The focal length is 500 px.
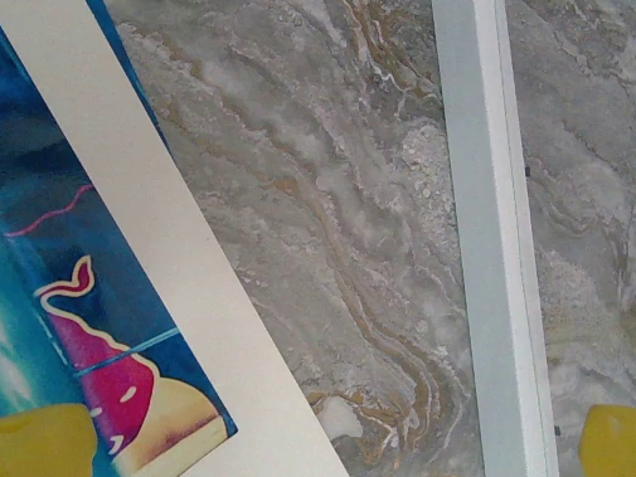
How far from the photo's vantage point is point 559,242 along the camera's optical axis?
0.25 m

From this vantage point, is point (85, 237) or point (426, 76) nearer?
point (85, 237)

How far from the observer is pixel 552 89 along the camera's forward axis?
0.26 m

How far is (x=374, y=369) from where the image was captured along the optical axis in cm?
19.5

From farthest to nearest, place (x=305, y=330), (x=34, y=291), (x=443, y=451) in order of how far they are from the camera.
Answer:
(x=443, y=451) > (x=305, y=330) > (x=34, y=291)

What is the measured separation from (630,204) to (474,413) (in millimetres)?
165

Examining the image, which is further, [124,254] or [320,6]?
[320,6]

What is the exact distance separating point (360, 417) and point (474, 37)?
16.3cm

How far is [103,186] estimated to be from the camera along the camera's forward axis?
0.15 meters

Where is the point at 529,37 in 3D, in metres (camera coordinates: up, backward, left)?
(0.105, -0.255, -0.110)

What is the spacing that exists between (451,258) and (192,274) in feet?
0.38

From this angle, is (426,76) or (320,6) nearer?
(320,6)

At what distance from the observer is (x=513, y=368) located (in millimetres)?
196

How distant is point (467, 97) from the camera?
0.20 metres

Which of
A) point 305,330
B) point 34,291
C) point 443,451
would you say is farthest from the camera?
point 443,451

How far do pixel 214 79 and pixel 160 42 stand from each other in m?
0.02

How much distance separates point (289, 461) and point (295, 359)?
35mm

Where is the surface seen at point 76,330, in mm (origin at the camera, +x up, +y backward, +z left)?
(-27, -146, 71)

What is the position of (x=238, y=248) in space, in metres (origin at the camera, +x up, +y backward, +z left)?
(-0.004, -0.174, 0.028)

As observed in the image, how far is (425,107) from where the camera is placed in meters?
0.22

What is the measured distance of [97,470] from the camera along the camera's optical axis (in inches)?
5.70

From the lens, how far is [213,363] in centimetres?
16.4

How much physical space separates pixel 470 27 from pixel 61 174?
0.556ft
